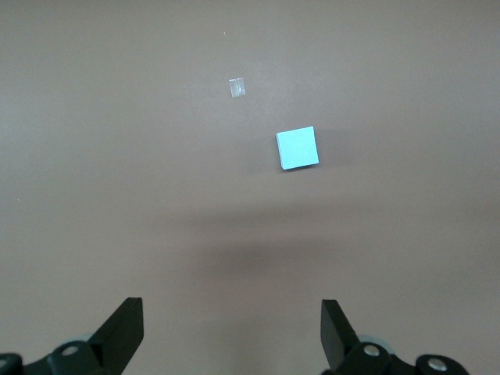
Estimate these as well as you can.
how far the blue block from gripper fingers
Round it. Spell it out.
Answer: Forty centimetres.
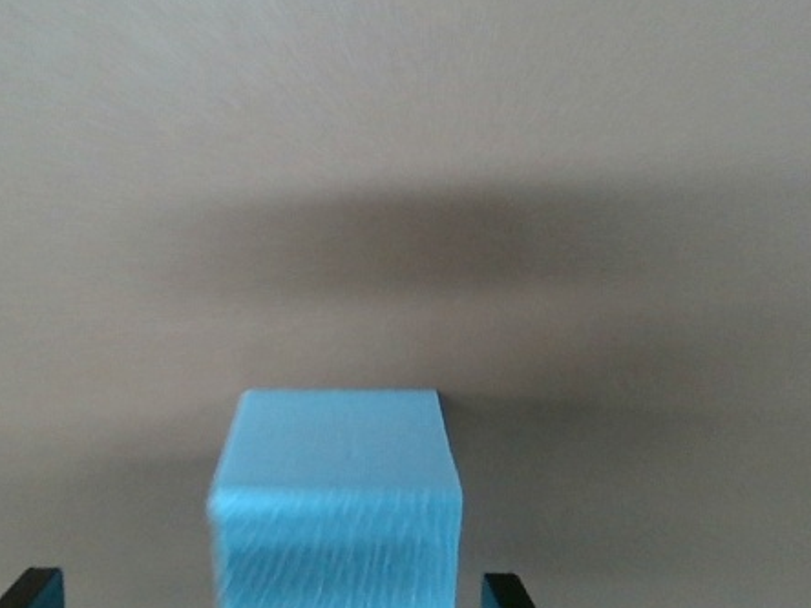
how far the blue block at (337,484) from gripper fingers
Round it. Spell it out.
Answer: Three centimetres.
